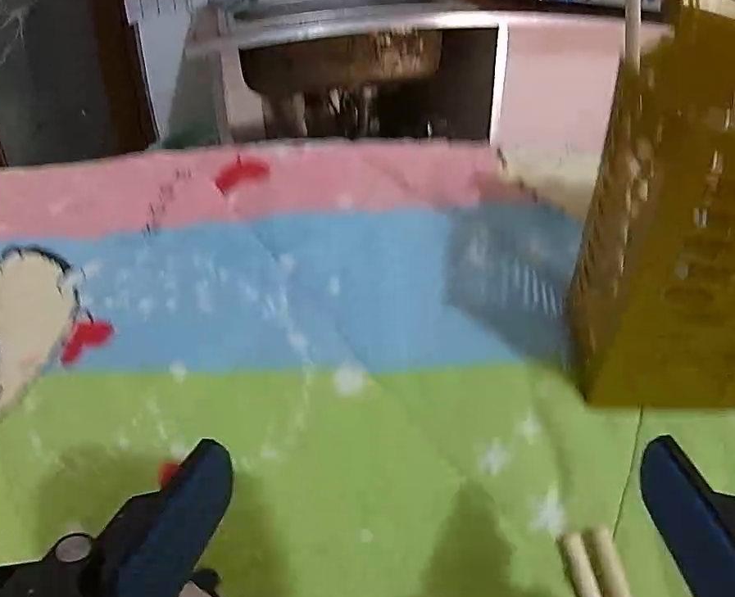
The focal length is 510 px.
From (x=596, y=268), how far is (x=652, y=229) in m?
0.061

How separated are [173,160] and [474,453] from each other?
0.317 meters

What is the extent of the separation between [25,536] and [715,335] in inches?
11.20

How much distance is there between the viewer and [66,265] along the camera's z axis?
28.0 cm

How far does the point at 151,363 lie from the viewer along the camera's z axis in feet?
0.722

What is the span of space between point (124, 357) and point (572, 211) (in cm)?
26.2

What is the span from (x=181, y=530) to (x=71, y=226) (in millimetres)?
302

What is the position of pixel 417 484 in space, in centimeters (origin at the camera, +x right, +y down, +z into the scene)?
(1.7, 6.7, 17.3)

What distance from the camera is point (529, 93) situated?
1061mm

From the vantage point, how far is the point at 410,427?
192mm

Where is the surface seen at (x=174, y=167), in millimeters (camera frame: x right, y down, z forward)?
(-149, -99, 359)

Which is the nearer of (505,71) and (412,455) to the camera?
(412,455)

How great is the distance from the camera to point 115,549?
0.070 meters

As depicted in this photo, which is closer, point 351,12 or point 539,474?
point 539,474

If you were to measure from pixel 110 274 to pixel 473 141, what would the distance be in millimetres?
1043

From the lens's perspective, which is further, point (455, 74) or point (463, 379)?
point (455, 74)

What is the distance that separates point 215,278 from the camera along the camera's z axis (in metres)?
0.261

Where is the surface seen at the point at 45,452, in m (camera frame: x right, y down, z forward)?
(-0.145, 0.066, 0.184)

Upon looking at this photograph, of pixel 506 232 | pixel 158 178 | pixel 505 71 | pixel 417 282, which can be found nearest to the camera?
pixel 417 282

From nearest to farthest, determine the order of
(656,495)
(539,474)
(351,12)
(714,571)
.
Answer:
(714,571) → (656,495) → (539,474) → (351,12)

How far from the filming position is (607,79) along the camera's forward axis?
43.03 inches

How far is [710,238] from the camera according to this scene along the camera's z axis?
0.134 metres

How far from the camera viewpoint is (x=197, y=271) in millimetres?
267
